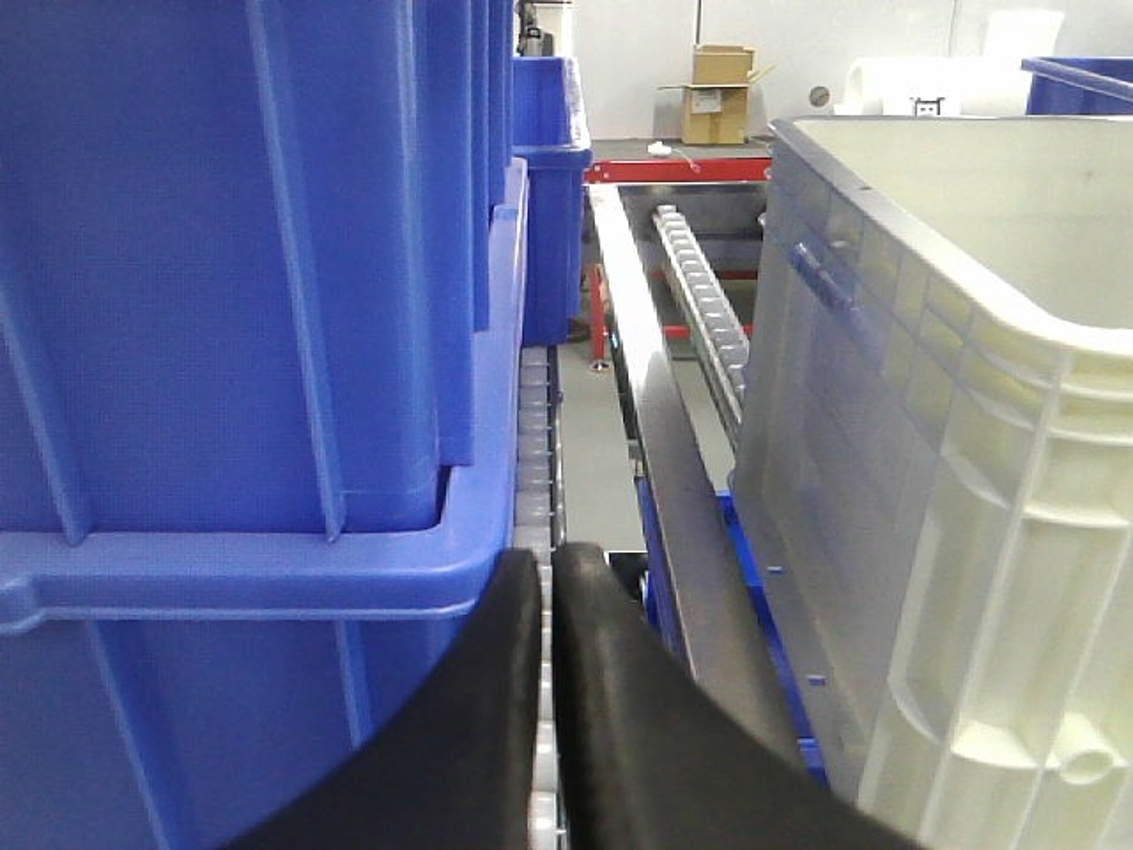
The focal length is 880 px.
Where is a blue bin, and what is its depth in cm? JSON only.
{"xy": [556, 243], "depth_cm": 67.8}
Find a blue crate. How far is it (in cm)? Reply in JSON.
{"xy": [190, 677], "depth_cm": 23.7}
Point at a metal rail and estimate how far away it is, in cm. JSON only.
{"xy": [714, 636], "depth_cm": 38.5}
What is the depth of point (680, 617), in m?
0.394
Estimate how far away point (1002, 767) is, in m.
0.256
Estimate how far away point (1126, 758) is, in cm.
25.3
